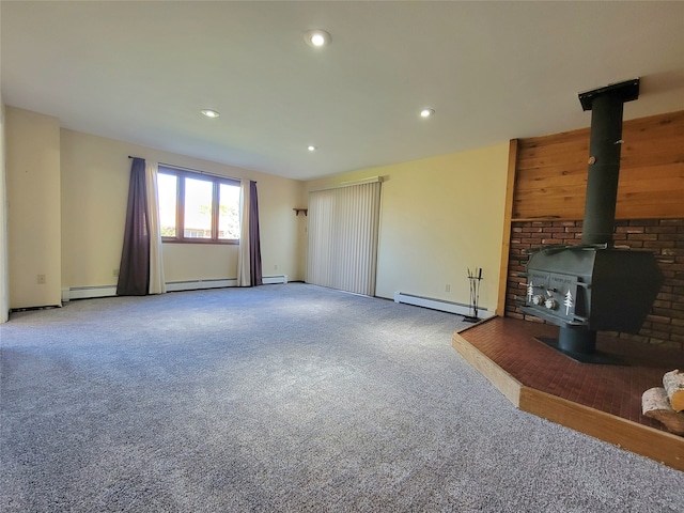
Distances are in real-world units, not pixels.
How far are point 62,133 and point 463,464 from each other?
581cm

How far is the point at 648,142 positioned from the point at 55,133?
6.79 m

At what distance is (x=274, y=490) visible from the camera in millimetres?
1149

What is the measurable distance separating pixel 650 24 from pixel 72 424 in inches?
156

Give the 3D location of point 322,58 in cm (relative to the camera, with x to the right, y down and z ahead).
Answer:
(-15, -151, 222)

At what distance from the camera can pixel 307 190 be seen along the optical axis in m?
6.91

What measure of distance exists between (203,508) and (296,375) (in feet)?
3.68

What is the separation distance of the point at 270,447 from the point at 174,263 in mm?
4663

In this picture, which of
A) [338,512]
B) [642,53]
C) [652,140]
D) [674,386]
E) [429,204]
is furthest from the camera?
[429,204]

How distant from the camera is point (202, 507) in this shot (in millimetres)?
1057

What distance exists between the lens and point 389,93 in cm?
270

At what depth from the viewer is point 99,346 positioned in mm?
2533

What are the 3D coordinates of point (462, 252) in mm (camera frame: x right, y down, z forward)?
(1776, -55, 4301)

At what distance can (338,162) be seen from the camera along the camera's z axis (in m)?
5.26

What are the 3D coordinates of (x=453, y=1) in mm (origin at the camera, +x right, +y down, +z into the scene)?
(633, -1445, 1651)

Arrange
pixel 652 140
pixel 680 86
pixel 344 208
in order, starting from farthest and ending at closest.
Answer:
pixel 344 208 > pixel 652 140 > pixel 680 86

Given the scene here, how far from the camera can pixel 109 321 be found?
329cm

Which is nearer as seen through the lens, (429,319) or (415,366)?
(415,366)

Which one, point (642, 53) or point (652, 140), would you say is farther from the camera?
point (652, 140)

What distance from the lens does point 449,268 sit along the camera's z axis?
4.43m

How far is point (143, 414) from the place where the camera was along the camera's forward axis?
63.4 inches

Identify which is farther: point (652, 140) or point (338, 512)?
point (652, 140)

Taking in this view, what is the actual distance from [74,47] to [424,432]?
3608 mm
